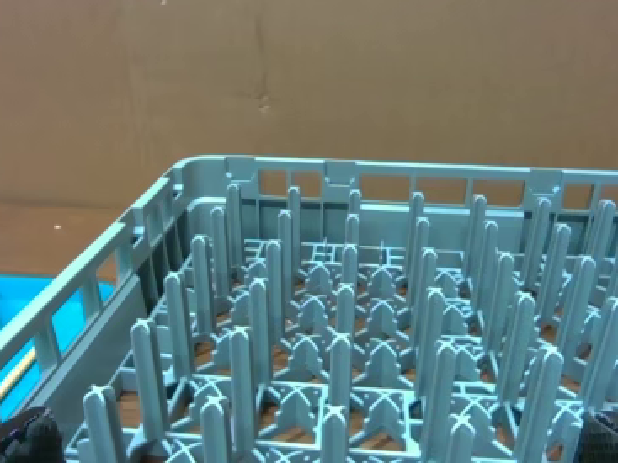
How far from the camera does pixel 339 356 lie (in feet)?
0.94

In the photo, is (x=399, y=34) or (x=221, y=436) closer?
(x=221, y=436)

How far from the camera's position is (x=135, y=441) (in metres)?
0.31

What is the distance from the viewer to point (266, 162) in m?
0.52

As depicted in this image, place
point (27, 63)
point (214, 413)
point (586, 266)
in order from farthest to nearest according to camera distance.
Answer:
point (27, 63) → point (586, 266) → point (214, 413)

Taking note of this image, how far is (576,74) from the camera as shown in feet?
1.76

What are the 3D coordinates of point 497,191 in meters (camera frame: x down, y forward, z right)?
(-0.040, 0.545, 0.190)

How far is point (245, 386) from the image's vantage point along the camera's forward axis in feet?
0.97

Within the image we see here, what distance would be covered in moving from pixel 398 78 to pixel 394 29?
1.88 inches

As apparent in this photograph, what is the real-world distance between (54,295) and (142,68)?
0.37 metres

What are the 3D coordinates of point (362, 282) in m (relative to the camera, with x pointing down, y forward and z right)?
(0.045, 0.483, 0.048)

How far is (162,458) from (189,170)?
10.75 inches

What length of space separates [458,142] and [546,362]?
35.4 cm

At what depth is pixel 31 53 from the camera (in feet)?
2.00

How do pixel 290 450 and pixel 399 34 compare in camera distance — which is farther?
pixel 399 34

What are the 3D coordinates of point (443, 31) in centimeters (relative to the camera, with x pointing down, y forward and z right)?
(-19.8, 54.0, 13.4)

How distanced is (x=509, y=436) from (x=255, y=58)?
43.4 centimetres

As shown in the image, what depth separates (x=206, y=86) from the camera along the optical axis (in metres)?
0.60

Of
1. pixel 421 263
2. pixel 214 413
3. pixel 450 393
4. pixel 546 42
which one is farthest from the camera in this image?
pixel 546 42

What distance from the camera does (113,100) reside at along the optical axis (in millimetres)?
616

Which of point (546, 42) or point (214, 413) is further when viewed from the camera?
point (546, 42)

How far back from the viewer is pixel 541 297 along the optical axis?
17.42 inches

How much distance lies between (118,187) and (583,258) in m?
0.51
